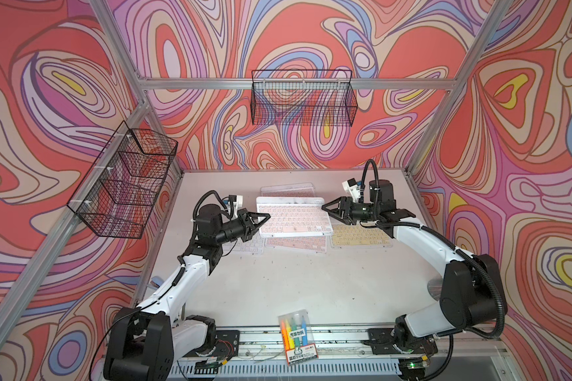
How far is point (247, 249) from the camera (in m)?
0.95
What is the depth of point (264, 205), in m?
0.79
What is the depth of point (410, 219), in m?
0.62
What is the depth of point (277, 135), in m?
1.12
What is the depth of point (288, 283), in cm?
87.5
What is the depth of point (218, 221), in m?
0.65
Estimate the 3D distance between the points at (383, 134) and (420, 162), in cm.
25.5
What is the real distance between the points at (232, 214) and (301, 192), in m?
0.47
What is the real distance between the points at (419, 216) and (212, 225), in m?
0.89
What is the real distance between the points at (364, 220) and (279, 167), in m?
0.62
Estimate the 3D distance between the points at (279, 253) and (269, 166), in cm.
48.8
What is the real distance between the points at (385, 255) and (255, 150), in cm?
74.1
